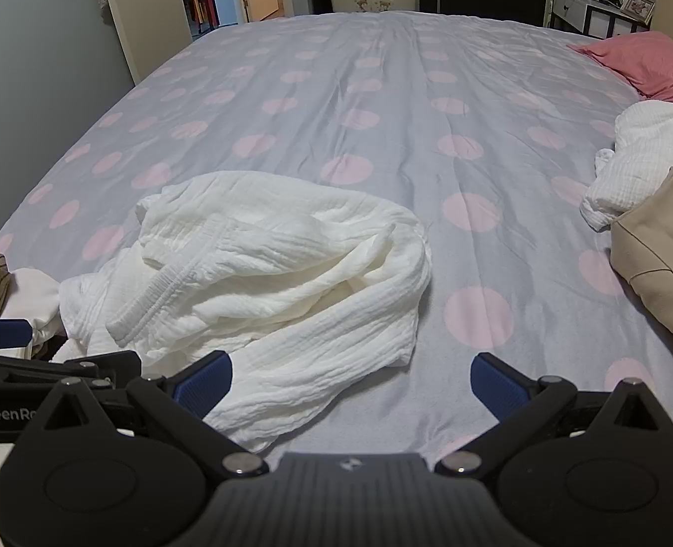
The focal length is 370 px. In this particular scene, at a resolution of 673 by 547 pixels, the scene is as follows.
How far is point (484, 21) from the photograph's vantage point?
3.365 ft

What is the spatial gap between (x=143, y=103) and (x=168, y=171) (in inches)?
17.38

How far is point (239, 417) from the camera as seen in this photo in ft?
0.835

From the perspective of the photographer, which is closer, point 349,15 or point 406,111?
point 406,111

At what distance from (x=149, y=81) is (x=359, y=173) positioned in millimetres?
889

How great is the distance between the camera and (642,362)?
0.275m

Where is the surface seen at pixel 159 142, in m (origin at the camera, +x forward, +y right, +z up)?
(0.634, -0.351, 0.254)

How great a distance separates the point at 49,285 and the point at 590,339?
589 mm

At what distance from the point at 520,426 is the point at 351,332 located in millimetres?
233

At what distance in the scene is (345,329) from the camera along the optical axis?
295 millimetres

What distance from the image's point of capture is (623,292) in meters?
0.329

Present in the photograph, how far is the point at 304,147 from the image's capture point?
547mm

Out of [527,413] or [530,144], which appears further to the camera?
[530,144]

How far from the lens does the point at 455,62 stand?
752 millimetres

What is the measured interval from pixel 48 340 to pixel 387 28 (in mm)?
1162

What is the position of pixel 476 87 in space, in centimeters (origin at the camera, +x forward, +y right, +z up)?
(65.8, 28.8, 38.8)

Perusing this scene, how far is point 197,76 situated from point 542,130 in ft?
2.836

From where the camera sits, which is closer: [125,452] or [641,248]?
[125,452]

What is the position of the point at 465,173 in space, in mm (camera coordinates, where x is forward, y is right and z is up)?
(477, 178, 139)

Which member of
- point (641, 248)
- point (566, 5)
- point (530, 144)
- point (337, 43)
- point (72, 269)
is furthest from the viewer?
point (566, 5)

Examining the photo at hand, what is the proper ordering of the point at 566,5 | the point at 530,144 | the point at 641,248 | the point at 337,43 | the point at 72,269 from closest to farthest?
the point at 641,248, the point at 72,269, the point at 530,144, the point at 337,43, the point at 566,5

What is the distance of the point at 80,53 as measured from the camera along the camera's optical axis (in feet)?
4.184

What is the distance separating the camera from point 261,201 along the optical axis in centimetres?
39.1
